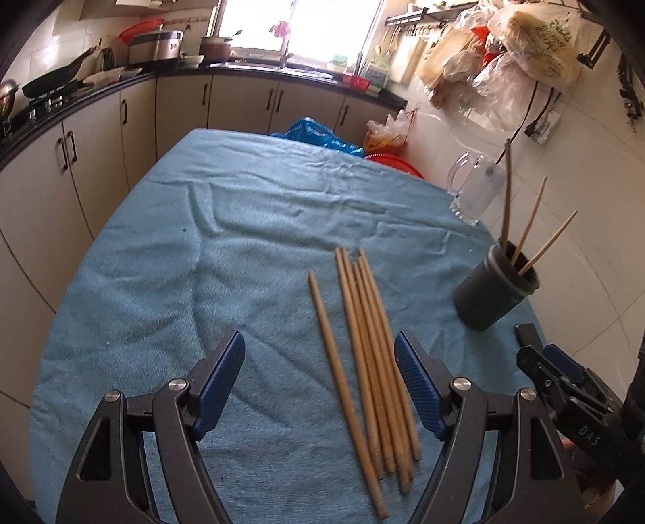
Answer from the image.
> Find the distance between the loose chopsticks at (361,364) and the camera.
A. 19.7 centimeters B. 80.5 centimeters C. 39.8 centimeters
A
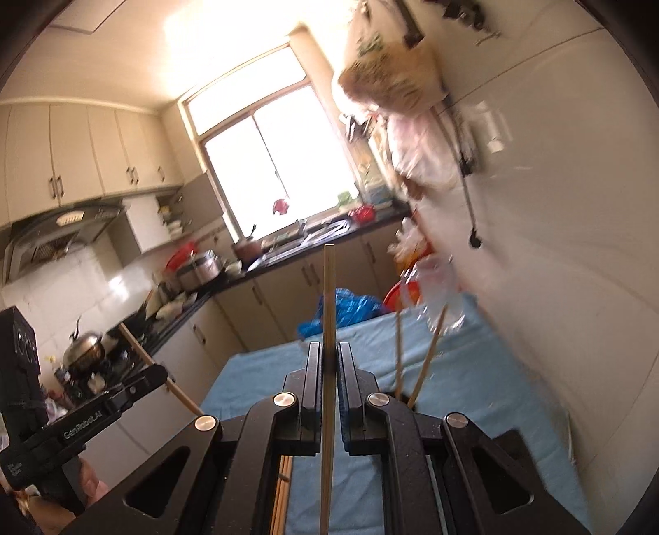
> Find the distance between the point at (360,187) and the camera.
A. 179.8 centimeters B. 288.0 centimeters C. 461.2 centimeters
A
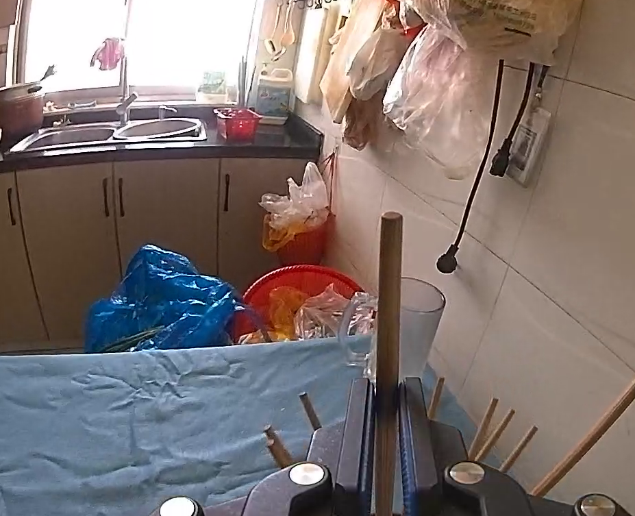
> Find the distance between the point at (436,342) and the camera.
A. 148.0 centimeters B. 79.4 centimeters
B
